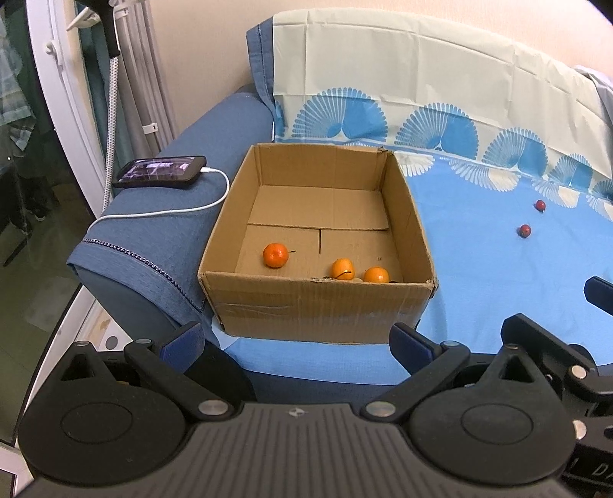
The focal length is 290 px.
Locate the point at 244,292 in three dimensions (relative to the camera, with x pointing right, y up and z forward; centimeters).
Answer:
(-6.4, -4.2, 32.6)

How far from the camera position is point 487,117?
24.93 inches

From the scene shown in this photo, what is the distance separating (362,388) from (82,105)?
3.811ft

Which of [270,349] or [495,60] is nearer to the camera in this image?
[270,349]

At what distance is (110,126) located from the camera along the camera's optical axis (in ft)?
1.968

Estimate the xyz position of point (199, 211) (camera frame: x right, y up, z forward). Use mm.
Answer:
(-140, 63, 379)

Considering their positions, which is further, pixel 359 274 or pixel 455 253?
pixel 455 253

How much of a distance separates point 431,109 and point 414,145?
122 mm

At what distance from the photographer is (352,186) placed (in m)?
0.582

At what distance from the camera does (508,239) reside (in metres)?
0.512

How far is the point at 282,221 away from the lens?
52.4 centimetres

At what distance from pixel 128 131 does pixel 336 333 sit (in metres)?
0.857

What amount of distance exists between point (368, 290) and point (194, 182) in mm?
286

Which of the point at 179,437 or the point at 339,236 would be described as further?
the point at 339,236

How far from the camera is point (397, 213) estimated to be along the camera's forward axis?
470 millimetres

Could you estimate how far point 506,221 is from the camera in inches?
21.67

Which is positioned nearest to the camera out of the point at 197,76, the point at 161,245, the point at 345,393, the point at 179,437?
the point at 179,437

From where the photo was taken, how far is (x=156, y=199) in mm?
368

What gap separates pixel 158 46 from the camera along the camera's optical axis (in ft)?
2.478

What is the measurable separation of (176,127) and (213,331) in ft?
3.146

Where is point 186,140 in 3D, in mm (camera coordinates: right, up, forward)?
(-228, 231, 508)

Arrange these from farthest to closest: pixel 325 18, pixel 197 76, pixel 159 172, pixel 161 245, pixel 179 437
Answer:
pixel 197 76 > pixel 325 18 > pixel 159 172 > pixel 161 245 > pixel 179 437

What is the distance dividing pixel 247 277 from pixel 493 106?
83.7cm
